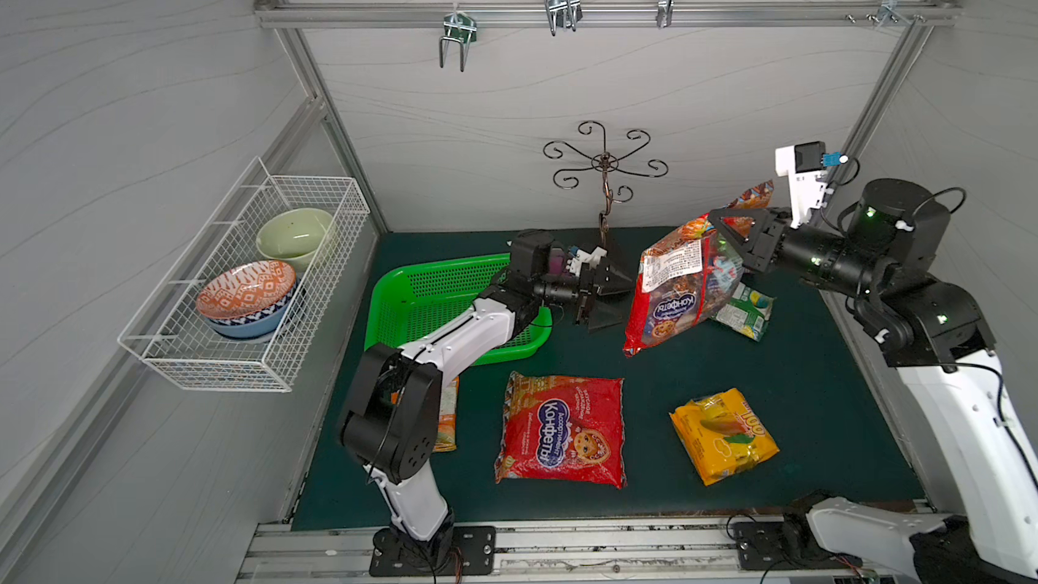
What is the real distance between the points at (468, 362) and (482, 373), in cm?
39.4
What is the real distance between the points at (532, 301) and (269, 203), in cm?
49.2
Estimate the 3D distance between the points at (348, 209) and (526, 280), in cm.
33.2
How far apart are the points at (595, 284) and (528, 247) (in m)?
0.12
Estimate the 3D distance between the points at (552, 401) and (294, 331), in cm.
45.4
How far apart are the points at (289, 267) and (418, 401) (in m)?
0.33
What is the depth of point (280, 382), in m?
0.58
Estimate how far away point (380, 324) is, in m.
0.95
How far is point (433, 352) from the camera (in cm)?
52.1
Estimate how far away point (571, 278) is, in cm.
75.7
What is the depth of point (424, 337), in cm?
54.4
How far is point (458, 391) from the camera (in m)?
0.93
